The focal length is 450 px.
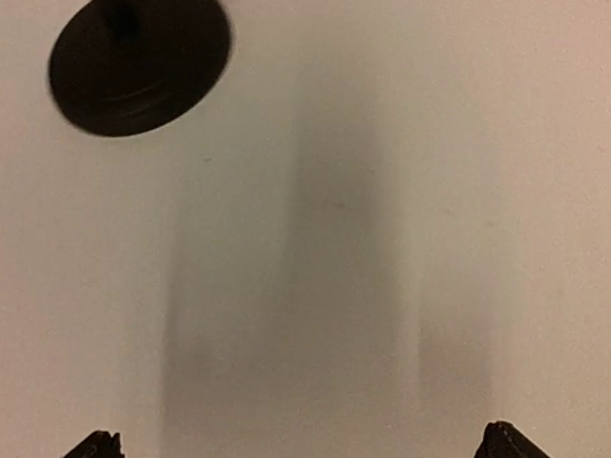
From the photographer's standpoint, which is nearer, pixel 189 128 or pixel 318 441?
pixel 318 441

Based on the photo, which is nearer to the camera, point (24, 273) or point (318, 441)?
point (318, 441)

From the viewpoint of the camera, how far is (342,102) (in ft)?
0.720

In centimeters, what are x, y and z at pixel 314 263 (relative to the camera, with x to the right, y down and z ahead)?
(0.4, 1.5, 19.5)

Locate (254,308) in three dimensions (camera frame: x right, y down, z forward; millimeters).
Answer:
(-22, 33, 189)

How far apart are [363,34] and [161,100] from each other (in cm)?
11.4

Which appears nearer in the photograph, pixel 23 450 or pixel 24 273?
pixel 23 450

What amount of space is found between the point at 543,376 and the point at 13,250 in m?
0.262

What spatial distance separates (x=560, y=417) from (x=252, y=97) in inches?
8.36

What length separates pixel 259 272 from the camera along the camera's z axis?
194 mm

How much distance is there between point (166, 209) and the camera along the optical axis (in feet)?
0.671

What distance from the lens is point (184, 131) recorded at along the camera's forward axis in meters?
0.217

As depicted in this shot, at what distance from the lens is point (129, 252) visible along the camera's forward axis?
199mm

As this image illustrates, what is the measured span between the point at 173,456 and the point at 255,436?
3.7cm

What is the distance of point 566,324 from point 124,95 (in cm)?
24.2

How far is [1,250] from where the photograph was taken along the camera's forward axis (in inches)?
7.91

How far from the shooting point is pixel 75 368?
182 millimetres

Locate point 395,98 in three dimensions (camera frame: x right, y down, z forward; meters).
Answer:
(0.045, -0.066, 0.220)

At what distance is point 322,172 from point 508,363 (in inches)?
4.73

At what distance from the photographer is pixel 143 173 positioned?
0.211 m

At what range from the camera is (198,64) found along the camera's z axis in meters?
0.221
